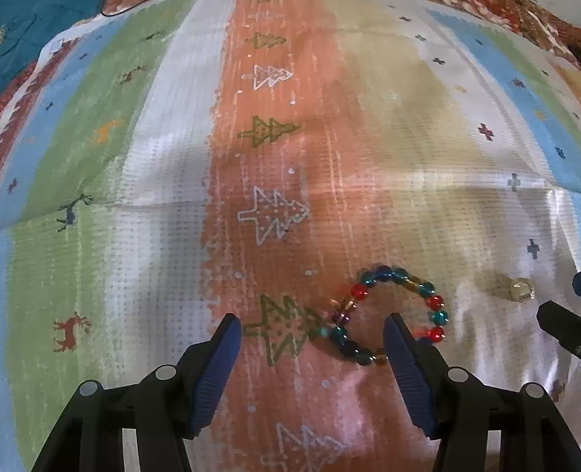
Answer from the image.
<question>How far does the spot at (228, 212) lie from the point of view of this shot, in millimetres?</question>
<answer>165 millimetres.</answer>
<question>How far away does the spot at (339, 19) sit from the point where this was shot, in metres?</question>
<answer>0.268 metres.</answer>
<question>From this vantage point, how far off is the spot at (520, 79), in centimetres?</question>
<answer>26.2 centimetres.</answer>
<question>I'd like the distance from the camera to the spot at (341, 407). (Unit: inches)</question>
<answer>4.9 inches.</answer>
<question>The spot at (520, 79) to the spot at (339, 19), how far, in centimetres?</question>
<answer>27.6 centimetres.</answer>
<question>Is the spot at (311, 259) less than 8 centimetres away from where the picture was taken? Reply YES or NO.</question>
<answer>NO.</answer>
